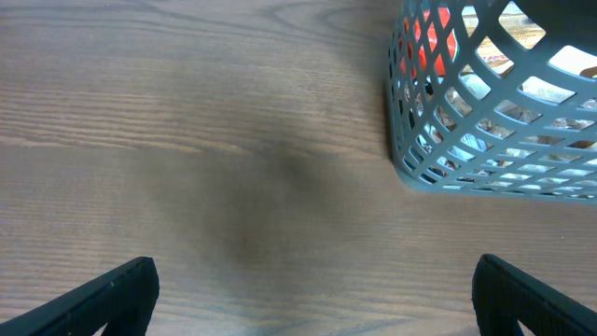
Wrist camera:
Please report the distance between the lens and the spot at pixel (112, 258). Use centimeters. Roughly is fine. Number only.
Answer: 31
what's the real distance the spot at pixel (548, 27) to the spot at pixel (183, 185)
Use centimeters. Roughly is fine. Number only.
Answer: 34
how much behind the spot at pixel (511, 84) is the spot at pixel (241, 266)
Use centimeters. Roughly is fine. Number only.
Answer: 14
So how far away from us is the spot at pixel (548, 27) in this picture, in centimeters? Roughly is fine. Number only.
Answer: 14
